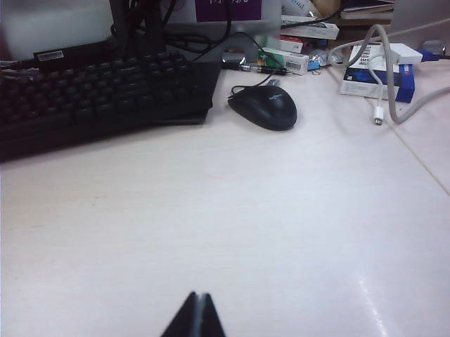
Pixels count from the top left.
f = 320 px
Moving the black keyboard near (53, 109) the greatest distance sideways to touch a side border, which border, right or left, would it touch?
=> Right
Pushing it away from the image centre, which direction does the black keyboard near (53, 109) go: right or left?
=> Left
